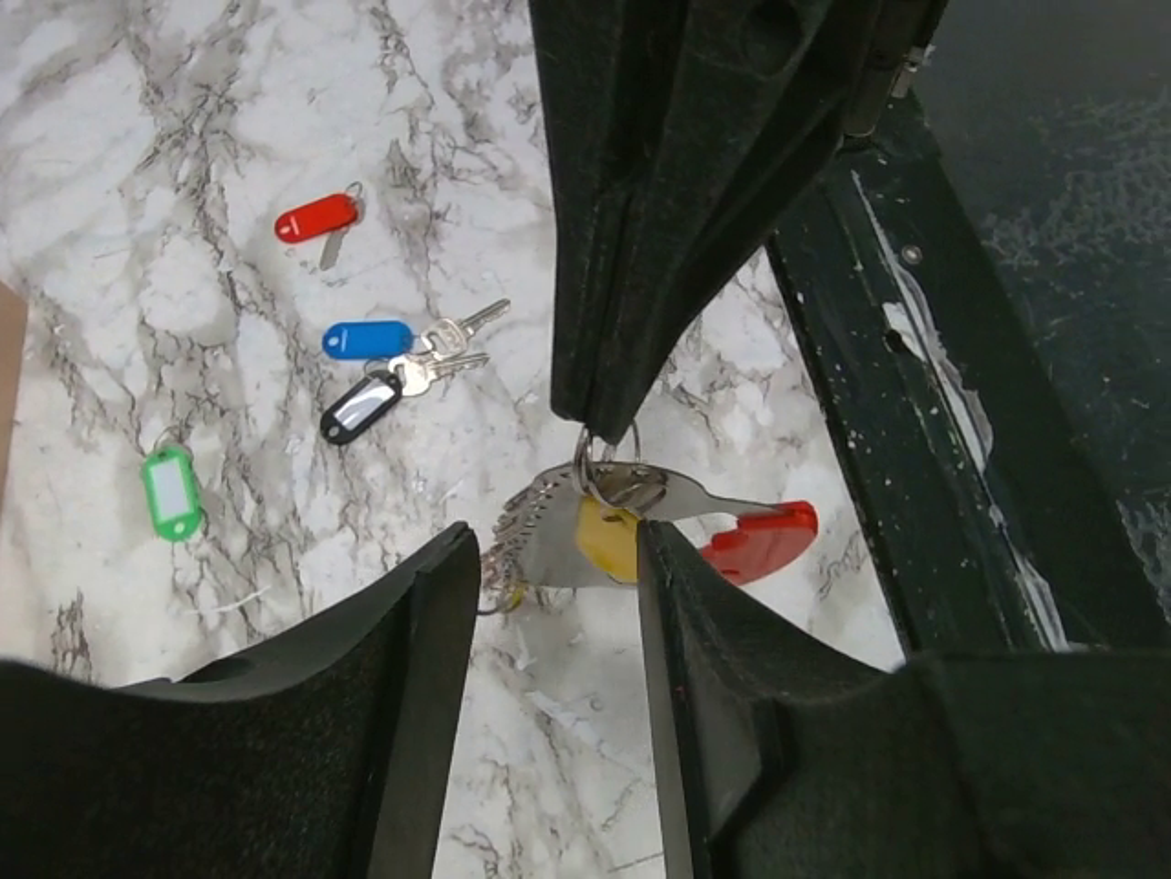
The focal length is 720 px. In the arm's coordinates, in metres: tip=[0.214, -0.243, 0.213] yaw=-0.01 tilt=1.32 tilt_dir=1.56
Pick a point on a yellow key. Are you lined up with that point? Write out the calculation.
Yellow key: at (604, 535)
Going straight down, the gripper lands at: (574, 676)
Offset right in the picture ~ 0.010 m
Offset up in the picture ~ 0.010 m
Picture right, in the arm's axes = (cos(yaw), sin(yaw)) = (cos(-0.01), sin(-0.01)) = (1.000, -0.010)
Picture up, in the arm's axes = (-sin(yaw), cos(yaw)) = (0.010, 1.000)
Move = offset right * picture right + offset up * picture up = 0.010 * (1.000, -0.010) + 0.010 * (0.010, 1.000) = (0.010, 0.010) m
Goal = tip + move = (0.214, -0.243) + (0.010, 0.010) = (0.224, -0.233) m
Length of the move = sqrt(0.010**2 + 0.010**2) = 0.014 m
Lined up (within 0.02 m)? 0.014 < 0.02, so yes
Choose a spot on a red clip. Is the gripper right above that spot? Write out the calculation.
Red clip: at (326, 215)
Going straight down, the gripper lands at: (574, 676)
Offset right in the picture ~ -0.146 m
Offset up in the picture ~ 0.254 m
Picture right, in the arm's axes = (cos(yaw), sin(yaw)) = (cos(-0.01), sin(-0.01)) = (1.000, -0.010)
Picture up, in the arm's axes = (-sin(yaw), cos(yaw)) = (0.010, 1.000)
Move = offset right * picture right + offset up * picture up = -0.146 * (1.000, -0.010) + 0.254 * (0.010, 1.000) = (-0.143, 0.255) m
Goal = tip + move = (0.214, -0.243) + (-0.143, 0.255) = (0.071, 0.012) m
Length of the move = sqrt((-0.143)**2 + 0.255**2) = 0.292 m
Lined up (within 0.02 m)? 0.292 >= 0.02, so no
